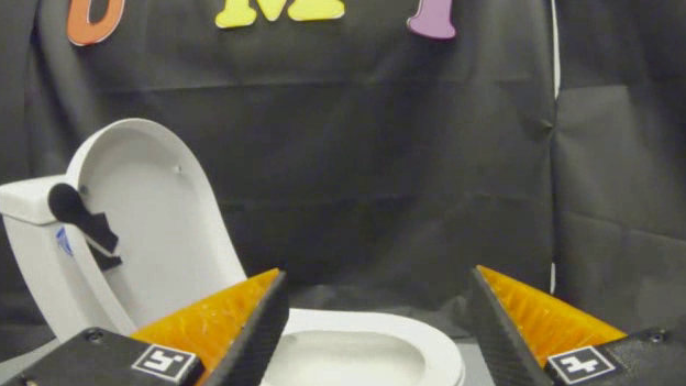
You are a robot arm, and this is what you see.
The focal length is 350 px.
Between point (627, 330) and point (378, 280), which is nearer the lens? point (627, 330)
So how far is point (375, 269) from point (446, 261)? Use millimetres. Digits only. 250
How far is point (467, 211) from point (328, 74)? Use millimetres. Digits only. 671
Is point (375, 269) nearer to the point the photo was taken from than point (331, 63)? no
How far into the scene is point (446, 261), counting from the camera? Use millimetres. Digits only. 1184
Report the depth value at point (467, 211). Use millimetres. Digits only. 1117
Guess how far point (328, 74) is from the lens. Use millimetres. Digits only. 986
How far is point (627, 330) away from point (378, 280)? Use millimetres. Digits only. 845
